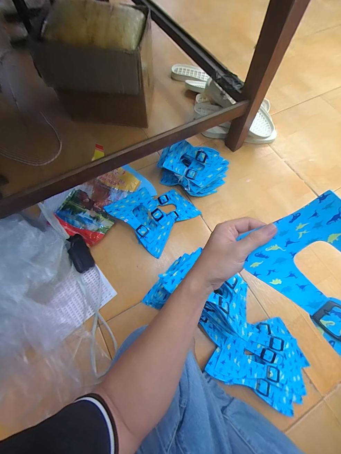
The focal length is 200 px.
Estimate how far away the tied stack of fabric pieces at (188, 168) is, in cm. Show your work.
Edge pixels: (158, 162), (224, 182)
Actual size: about 22.6 cm
Apparent size = sqrt((224 - 158)^2 + (182 - 162)^2) = 69 px
Distance = focal length * actual size / apparent size = 200 * 22.6 / 69 = 65.5 cm
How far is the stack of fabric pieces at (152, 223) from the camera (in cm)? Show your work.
Edge pixels: (105, 206), (159, 258)
Actual size: about 23.1 cm
Apparent size = sqrt((159 - 105)^2 + (258 - 206)^2) = 75 px
Distance = focal length * actual size / apparent size = 200 * 23.1 / 75 = 61.6 cm
